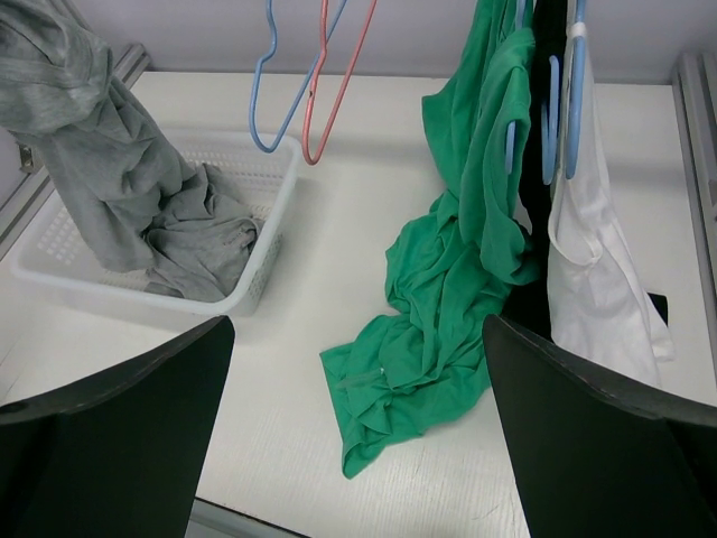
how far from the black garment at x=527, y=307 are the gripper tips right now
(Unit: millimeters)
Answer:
Close to 340 millimetres.
